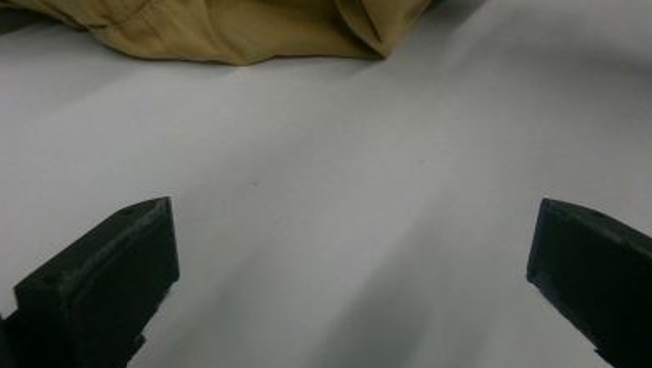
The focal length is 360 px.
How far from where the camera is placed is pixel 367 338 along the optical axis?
11.8cm

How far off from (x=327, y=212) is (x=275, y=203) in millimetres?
20

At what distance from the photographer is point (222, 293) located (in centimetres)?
11.7

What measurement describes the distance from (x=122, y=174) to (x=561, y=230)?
137mm

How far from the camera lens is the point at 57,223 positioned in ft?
0.387

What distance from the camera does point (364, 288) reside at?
0.127 metres

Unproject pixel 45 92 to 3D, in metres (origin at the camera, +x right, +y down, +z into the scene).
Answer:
(-0.114, -0.037, 0.144)

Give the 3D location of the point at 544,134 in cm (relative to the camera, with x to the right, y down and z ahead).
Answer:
(11.4, -2.6, 19.0)

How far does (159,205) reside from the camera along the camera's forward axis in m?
0.076

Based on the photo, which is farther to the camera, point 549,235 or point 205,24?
point 205,24

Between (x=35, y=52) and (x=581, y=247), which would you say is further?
(x=35, y=52)

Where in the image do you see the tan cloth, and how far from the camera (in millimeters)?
[242, 25], 166 millimeters

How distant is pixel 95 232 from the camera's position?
0.066m

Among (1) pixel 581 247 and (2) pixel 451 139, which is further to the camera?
(2) pixel 451 139

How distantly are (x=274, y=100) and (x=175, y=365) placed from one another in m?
0.112

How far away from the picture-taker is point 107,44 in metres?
0.158

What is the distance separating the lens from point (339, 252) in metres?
0.133

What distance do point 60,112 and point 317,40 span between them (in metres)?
0.117
